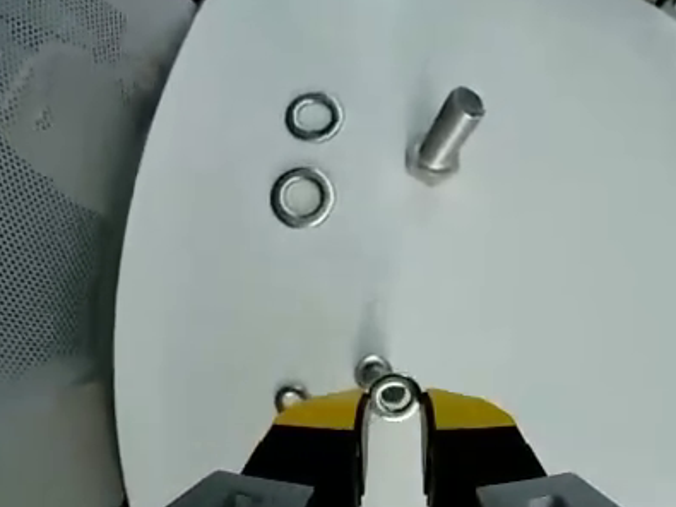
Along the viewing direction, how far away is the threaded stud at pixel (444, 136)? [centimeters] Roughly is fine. 17 cm
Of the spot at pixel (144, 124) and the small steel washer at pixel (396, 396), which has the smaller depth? the small steel washer at pixel (396, 396)
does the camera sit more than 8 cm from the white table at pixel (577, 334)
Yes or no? yes
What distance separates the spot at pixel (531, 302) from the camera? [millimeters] 199 mm
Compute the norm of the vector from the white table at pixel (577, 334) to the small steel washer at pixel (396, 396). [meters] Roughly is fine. 0.15 m
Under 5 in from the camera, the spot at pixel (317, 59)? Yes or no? no
